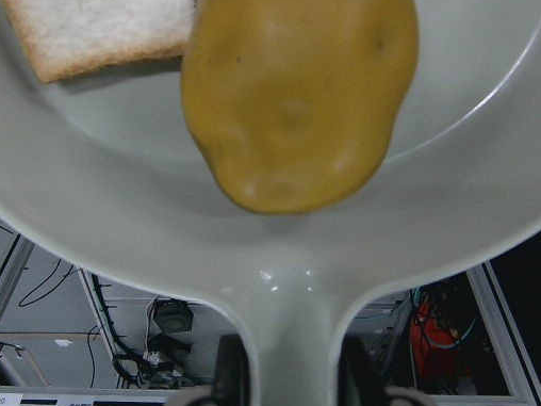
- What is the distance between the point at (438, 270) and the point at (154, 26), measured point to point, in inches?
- Taking depth into account, the point at (438, 270) and the point at (154, 26) are 4.6 in apart.
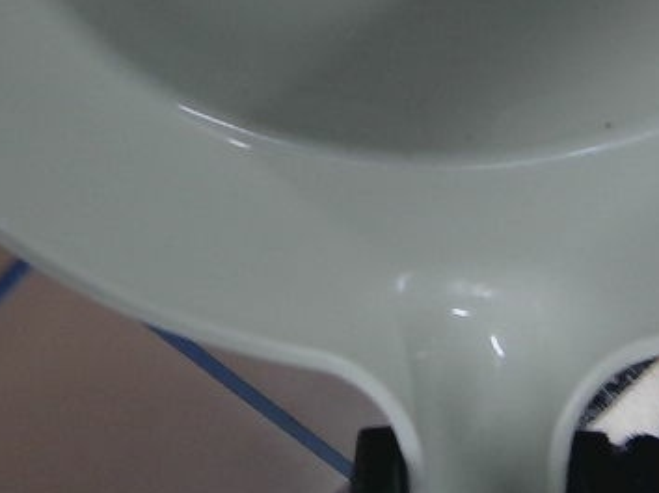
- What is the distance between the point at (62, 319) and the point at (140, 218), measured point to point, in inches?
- Taking depth into account, the point at (62, 319) and the point at (140, 218) are 14.3 in apart.
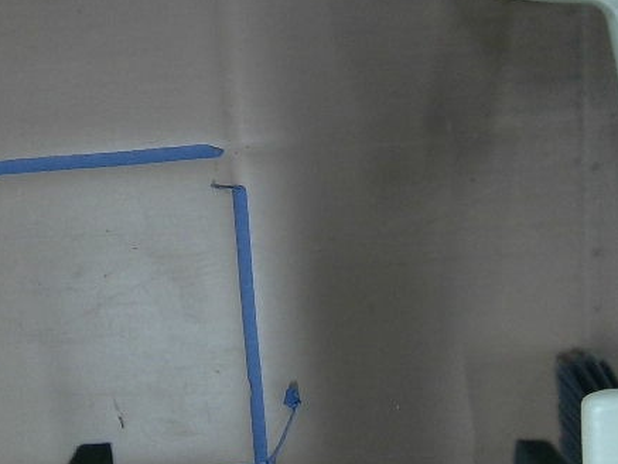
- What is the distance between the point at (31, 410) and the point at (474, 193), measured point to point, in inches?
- Taking depth into account, the point at (31, 410) and the point at (474, 193) are 14.1 in apart.
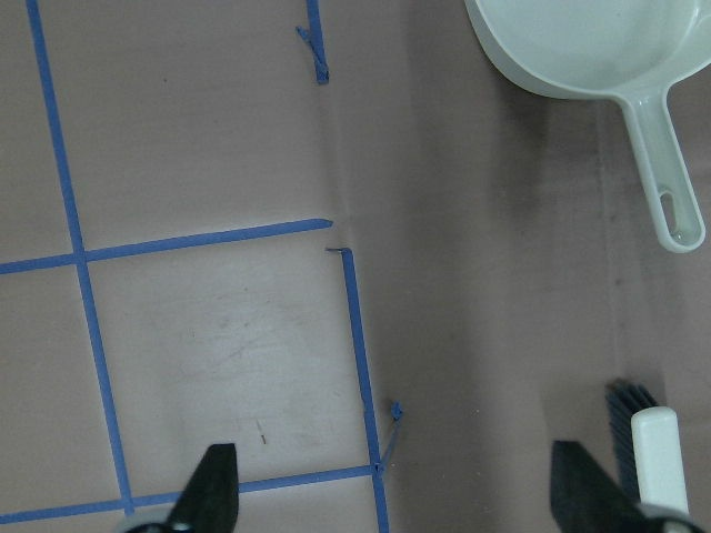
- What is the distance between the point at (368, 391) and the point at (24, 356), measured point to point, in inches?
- Taking depth into account, the point at (368, 391) and the point at (24, 356) are 12.6 in apart.
